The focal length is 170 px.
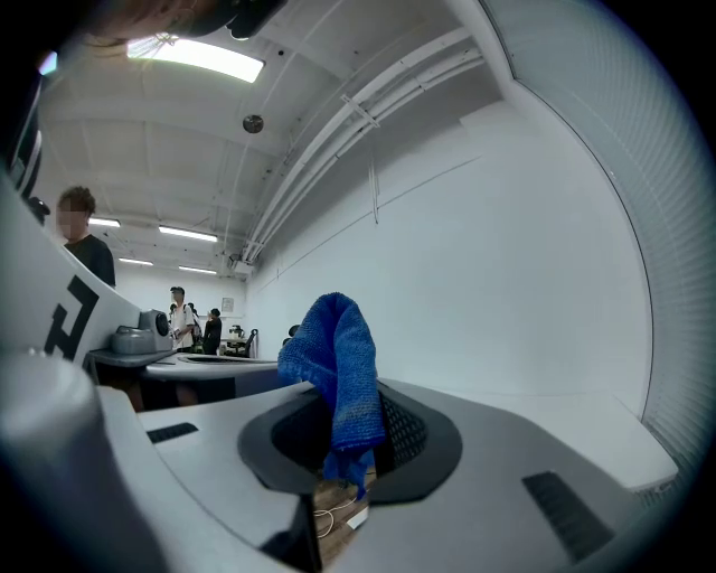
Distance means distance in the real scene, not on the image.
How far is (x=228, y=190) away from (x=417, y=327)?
3713 millimetres

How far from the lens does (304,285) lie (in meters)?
2.197

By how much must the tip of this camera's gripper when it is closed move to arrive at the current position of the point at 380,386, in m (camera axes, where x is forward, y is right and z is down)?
(-0.016, 0.022, 0.002)

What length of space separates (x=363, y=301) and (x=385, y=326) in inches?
11.92

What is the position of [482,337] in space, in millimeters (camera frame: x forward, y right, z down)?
(764, 688, 239)

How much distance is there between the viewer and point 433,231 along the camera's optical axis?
3.407ft

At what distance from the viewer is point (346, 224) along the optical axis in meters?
1.709

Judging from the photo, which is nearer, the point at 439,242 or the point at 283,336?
the point at 439,242

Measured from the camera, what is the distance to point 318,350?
9.7cm

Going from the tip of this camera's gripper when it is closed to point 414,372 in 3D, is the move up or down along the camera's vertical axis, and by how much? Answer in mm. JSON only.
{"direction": "down", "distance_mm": 468}

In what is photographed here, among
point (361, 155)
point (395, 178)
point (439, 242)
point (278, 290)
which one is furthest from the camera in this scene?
point (278, 290)

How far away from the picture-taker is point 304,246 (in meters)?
2.328

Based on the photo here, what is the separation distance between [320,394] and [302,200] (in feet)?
10.361

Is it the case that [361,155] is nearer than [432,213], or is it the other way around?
[432,213]

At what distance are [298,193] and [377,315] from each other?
1719 millimetres

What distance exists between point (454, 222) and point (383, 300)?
74.2 cm

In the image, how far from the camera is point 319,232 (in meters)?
2.085

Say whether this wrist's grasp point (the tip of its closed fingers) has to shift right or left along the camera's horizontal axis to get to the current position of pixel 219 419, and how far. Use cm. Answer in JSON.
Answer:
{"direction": "left", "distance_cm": 4.8}

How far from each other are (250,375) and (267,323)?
11.685 feet

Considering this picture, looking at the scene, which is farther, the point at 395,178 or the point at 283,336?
the point at 283,336

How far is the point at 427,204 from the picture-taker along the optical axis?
42.42 inches

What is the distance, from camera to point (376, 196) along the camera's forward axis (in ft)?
4.741

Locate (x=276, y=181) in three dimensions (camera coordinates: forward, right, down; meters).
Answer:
(2.173, -1.176, -1.690)

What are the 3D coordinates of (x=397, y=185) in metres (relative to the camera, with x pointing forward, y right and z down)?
(1.281, 0.371, -0.921)

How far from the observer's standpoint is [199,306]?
3.859 m

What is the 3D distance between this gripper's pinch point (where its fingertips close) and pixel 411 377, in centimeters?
112.4

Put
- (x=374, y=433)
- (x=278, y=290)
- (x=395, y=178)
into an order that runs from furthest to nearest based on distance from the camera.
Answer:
1. (x=278, y=290)
2. (x=395, y=178)
3. (x=374, y=433)
